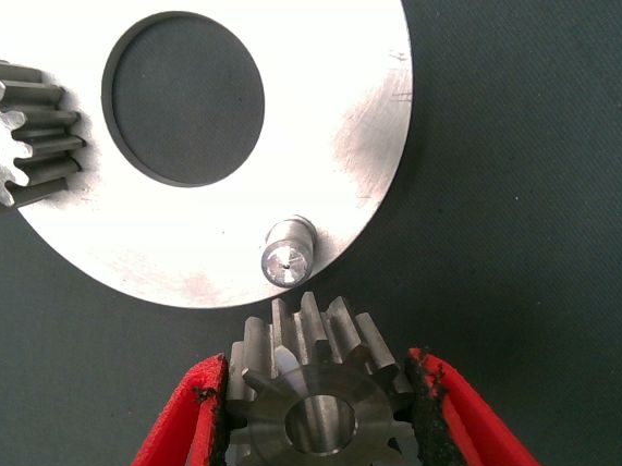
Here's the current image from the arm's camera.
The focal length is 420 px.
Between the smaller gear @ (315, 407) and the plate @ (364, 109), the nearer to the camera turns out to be the smaller gear.
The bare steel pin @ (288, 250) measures 0.014 meters across.
